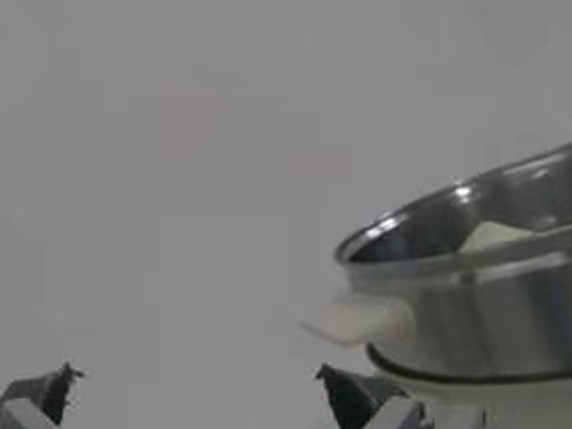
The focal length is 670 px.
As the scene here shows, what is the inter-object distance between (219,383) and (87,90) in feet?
1.065

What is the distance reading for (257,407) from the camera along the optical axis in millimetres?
698

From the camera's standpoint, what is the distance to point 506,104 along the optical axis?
84.2 centimetres

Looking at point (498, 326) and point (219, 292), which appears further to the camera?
point (219, 292)

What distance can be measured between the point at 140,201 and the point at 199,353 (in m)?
0.166

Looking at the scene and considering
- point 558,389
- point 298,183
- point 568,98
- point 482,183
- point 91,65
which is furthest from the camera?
point 568,98

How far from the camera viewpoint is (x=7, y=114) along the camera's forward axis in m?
0.599

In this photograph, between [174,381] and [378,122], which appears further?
[378,122]

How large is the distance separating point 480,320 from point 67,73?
453 mm

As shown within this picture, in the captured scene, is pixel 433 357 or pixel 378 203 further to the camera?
pixel 378 203

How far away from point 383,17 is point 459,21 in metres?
0.102

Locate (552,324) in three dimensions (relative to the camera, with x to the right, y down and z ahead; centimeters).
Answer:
(12.0, 5.1, 33.1)

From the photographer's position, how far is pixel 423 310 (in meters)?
0.362

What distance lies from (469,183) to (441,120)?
265mm

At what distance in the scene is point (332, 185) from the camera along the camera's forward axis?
2.426 ft

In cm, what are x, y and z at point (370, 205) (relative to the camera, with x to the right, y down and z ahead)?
(8.9, -0.9, 75.8)

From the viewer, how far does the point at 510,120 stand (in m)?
0.843

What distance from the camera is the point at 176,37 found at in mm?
668

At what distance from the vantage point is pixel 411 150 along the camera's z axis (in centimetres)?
78.3

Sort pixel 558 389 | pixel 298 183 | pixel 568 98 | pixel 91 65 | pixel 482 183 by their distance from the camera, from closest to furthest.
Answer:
pixel 558 389 < pixel 482 183 < pixel 91 65 < pixel 298 183 < pixel 568 98

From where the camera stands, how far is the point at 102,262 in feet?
2.088

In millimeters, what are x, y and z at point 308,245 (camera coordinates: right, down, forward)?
(21, 34, 726)

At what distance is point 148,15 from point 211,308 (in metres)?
0.303
